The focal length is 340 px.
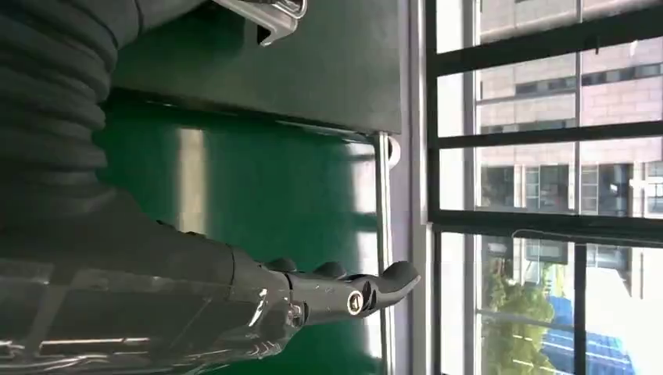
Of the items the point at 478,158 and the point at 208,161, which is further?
the point at 478,158

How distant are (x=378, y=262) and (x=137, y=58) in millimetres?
552

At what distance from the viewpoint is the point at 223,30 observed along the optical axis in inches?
13.39

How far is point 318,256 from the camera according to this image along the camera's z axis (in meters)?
0.567

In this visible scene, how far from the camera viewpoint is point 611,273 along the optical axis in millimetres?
1994

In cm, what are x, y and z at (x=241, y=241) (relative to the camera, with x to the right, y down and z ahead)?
(-11.9, 6.8, 44.3)

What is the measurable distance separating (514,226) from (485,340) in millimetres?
846

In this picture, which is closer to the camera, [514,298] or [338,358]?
[338,358]

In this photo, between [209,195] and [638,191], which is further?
[638,191]

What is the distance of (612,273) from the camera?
1991 millimetres

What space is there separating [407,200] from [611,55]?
1.391m

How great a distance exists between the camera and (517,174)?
2198 millimetres

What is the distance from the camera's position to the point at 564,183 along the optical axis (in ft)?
6.740

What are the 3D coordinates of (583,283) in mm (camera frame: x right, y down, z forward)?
(1502, 559, 2003)

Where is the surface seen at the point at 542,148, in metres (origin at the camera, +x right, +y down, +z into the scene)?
(1.316, -0.263, 2.109)

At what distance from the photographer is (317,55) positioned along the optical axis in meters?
0.460

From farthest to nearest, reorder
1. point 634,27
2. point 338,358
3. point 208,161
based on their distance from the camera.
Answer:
point 634,27
point 338,358
point 208,161

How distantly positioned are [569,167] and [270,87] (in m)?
2.229

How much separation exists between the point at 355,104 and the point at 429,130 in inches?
77.87

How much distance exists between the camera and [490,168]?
2.288 meters

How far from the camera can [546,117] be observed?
208.0 cm

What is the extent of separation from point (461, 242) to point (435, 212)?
11.80 inches

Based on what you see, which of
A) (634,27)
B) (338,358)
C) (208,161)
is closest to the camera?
(208,161)
